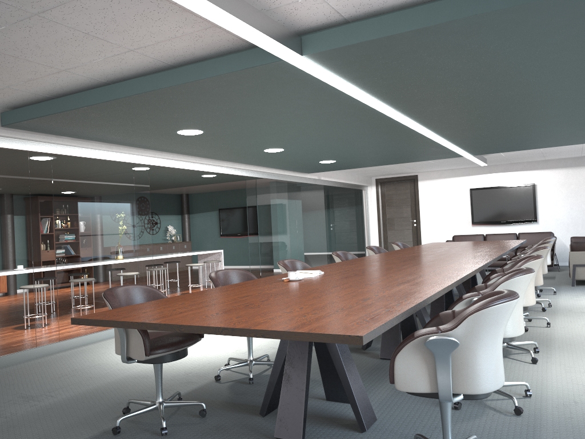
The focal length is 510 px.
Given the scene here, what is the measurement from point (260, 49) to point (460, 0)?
1.15 m

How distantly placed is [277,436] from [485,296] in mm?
1222

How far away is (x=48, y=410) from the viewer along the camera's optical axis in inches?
124

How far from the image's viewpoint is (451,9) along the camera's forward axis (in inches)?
98.2

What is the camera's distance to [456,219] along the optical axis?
1142 centimetres

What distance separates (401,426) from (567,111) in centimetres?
368

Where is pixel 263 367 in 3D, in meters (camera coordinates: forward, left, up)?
(3.87, 0.22, -1.13)

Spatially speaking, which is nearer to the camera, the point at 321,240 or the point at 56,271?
the point at 56,271

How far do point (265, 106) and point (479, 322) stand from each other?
268 centimetres

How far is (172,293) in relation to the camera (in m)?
9.00

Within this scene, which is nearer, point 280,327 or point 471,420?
point 280,327

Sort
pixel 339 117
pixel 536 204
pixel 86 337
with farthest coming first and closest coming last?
1. pixel 536 204
2. pixel 86 337
3. pixel 339 117

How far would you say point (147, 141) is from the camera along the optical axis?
5290mm

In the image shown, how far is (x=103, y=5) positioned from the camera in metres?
2.49

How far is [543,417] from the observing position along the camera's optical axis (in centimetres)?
264

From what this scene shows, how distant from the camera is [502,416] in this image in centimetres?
269

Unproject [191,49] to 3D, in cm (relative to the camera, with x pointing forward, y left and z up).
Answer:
(315, 63, 106)

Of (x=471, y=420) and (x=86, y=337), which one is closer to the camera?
(x=471, y=420)

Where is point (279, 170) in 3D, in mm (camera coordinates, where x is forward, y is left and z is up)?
(8419, 223, 812)

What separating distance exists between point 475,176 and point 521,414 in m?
9.18

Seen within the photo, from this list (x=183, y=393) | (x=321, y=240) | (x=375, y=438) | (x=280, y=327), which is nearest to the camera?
(x=280, y=327)

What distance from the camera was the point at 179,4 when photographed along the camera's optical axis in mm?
2524

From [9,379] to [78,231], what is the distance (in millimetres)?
1589
